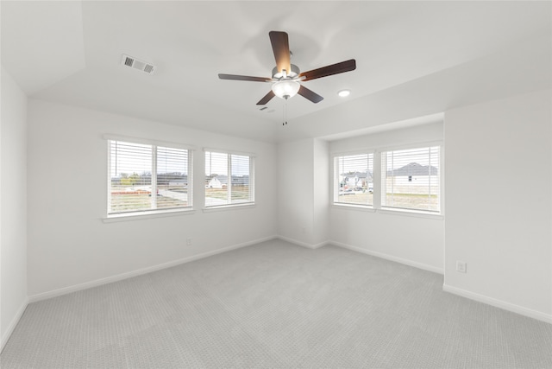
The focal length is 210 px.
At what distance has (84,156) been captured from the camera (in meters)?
2.84

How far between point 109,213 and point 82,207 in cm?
34

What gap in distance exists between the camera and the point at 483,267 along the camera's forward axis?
256 centimetres

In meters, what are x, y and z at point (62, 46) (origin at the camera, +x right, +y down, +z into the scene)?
(-1.88, -1.21, 1.88)

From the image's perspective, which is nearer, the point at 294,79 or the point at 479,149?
the point at 294,79

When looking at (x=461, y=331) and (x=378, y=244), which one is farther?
(x=378, y=244)

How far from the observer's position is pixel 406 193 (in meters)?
3.80

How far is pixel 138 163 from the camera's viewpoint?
3.36 metres

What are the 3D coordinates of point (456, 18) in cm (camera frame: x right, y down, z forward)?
(135, -124, 160)

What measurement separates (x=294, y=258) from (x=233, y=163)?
91.0 inches

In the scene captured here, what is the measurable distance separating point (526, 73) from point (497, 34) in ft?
2.40

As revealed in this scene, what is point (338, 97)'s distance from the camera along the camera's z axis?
3.04m

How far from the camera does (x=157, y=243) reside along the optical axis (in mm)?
3475

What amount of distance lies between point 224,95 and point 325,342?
10.2 ft

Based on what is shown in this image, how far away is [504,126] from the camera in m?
2.43

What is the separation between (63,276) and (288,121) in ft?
13.4

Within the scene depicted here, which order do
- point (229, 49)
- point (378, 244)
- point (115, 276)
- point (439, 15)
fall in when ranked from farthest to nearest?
point (378, 244), point (115, 276), point (229, 49), point (439, 15)

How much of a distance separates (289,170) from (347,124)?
175cm

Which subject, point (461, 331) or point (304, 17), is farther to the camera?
point (461, 331)

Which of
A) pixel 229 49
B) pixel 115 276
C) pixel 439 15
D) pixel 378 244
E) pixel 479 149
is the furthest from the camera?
pixel 378 244

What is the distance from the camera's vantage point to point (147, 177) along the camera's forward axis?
11.4 feet

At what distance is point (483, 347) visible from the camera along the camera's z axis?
1837 millimetres

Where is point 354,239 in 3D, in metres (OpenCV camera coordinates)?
(1.63, 1.14, 4.43)
